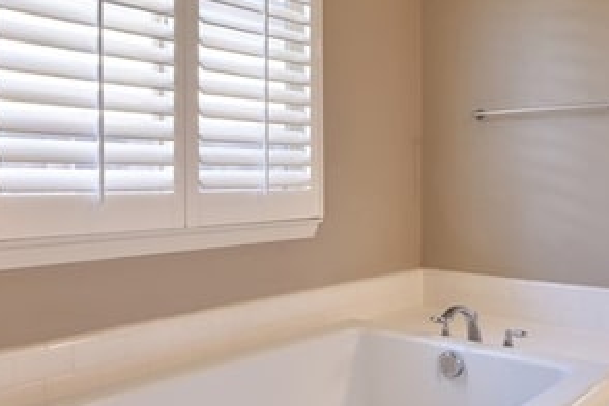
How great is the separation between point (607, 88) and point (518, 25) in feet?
1.57

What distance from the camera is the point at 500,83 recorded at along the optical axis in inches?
101

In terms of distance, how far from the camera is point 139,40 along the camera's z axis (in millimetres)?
1790

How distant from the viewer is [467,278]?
2.72 meters

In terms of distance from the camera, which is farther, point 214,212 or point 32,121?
point 214,212

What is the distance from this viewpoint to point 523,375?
1816 millimetres

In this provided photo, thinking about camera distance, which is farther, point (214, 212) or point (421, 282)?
point (421, 282)

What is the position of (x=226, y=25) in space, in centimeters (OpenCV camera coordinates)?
(-23, -56, 198)

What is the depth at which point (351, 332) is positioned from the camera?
7.34ft

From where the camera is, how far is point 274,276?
2240mm

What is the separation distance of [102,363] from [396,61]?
1.70 m

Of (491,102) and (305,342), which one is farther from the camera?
(491,102)

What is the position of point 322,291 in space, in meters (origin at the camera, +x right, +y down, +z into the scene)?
(0.08, 0.33, 2.40)

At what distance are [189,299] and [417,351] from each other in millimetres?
767

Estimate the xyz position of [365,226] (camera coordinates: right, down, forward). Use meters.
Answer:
(0.27, 0.10, 2.60)

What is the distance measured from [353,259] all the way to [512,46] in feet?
3.69

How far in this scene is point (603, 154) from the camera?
2.26 metres

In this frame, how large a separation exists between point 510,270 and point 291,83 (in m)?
1.22

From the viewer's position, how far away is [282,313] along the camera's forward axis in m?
2.25

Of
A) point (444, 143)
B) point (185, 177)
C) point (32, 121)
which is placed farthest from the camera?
point (444, 143)

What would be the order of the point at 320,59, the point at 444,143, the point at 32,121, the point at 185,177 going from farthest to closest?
the point at 444,143 → the point at 320,59 → the point at 185,177 → the point at 32,121

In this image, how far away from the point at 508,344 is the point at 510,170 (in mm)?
823

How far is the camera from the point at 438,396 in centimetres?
203
